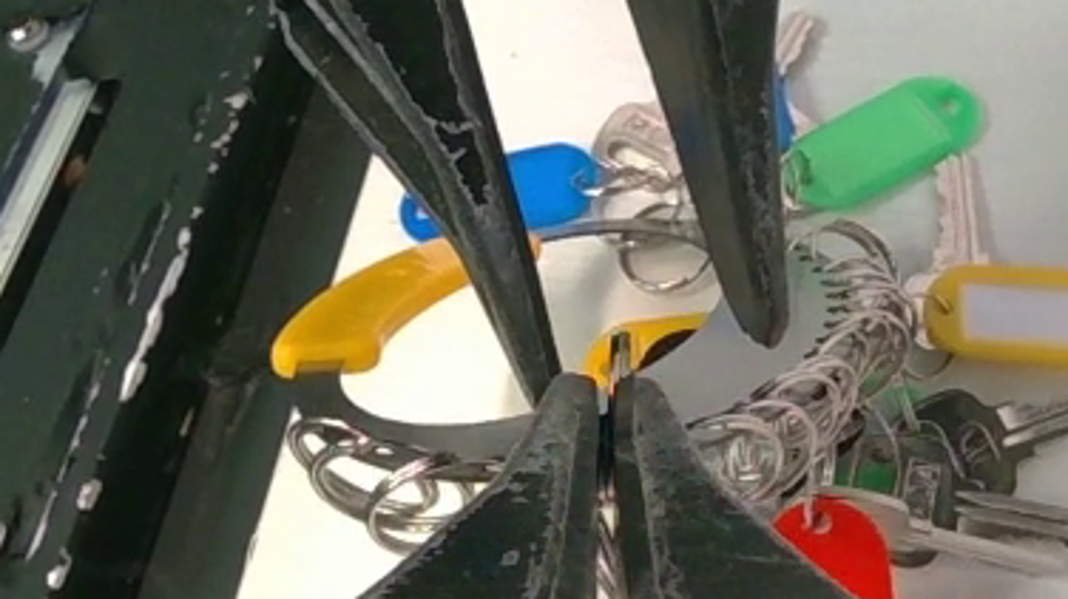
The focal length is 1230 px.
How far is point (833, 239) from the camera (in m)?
0.246
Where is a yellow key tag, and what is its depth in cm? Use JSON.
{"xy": [1023, 316], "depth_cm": 25.2}
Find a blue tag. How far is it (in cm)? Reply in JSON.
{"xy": [555, 168], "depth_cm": 28.1}
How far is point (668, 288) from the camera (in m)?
0.271
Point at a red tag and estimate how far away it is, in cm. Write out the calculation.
Location: (839, 518)
Endpoints: (800, 506), (893, 585)
Span in pixels = √((893 - 800)² + (585 - 506)²) = 122 px
Real span ≈ 2.1 cm
Depth = focal length · real span / span in pixels = 1230 · 2.1 / 122 = 21.2 cm
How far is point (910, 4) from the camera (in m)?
0.305
